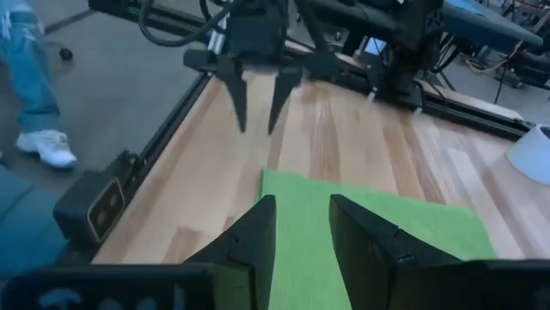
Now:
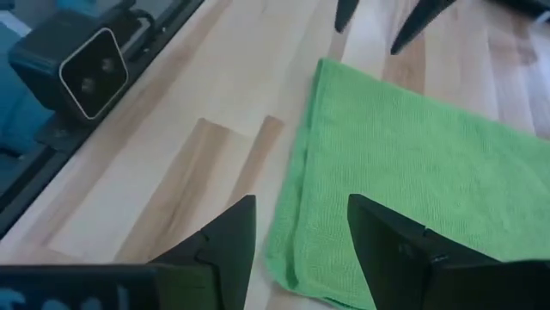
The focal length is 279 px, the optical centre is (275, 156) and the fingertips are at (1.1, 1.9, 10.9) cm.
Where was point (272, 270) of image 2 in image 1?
out of view
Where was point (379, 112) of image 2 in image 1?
[308, 199]
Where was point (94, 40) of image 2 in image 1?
[108, 188]
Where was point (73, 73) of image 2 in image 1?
[94, 212]
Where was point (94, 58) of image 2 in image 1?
[106, 198]
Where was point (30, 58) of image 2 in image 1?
[67, 209]
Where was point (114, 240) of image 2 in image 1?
out of view
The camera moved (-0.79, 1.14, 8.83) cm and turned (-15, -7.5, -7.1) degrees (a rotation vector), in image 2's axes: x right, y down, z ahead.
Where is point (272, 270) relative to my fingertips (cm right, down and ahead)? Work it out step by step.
Same point in image 1: out of view, so can't triangulate
Depth by eye: about 16.0 cm
Right of the camera = (x - centre x) * depth / focal length = (272 - 275) * 16.0 / 279 = -0.2 cm
Down from the camera = (y - centre y) * depth / focal length = (270 - 156) * 16.0 / 279 = 6.5 cm
From the fingertips = (right, down, depth) - fingertips = (-0.2, 6.5, 16.0) - (1.1, 1.9, 10.9) = (-1.3, 4.6, 5.1) cm
Would closing now pinch that exact spot? no
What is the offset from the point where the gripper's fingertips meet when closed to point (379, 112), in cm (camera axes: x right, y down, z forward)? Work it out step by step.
Same point in image 1: (308, 199)
Lens distortion: small
With the camera's turn undone = (308, 199) rotated by (15, 7.5, 7.1) degrees = (344, 132)
Parallax in x = 344 - 379 = -35 px
Pixels from centre = 344 - 275 = 69 px
Depth = (focal length * move right - pixels from centre * move ahead) / parallax = (279 * (-0.79) - 69 * 8.83) / (-35) = (-220.41 - 609.27) / (-35) = -829.68 / (-35) = 23.7 cm
Right of the camera = (x - centre x) * depth / focal length = (379 - 275) * 23.7 / 279 = 8.8 cm
Down from the camera = (y - centre y) * depth / focal length = (112 - 156) * 23.7 / 279 = -3.7 cm
From the fingertips = (right, down, depth) - fingertips = (8.8, -3.7, 23.7) - (1.1, 1.9, 10.9) = (7.7, -5.6, 12.8) cm
Would closing now pinch that exact spot? no
